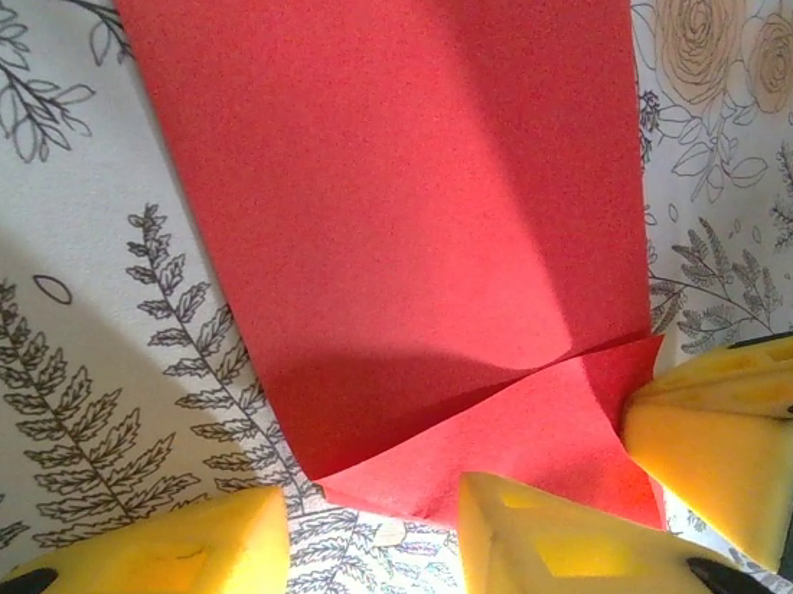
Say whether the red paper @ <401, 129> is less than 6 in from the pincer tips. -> Yes
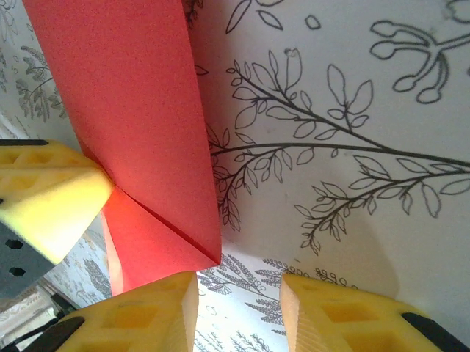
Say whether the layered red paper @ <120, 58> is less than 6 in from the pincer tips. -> Yes
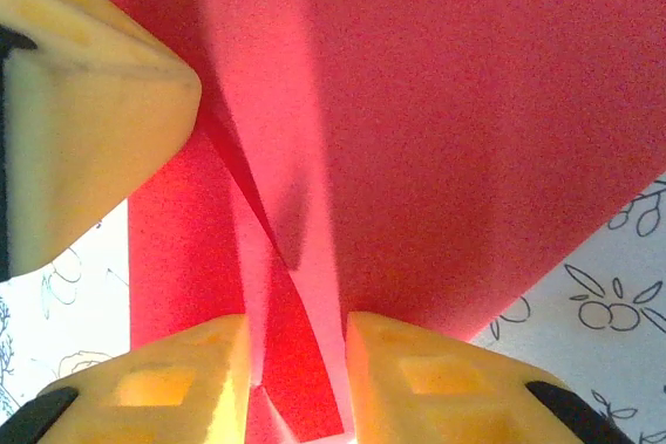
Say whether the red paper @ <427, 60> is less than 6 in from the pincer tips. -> Yes
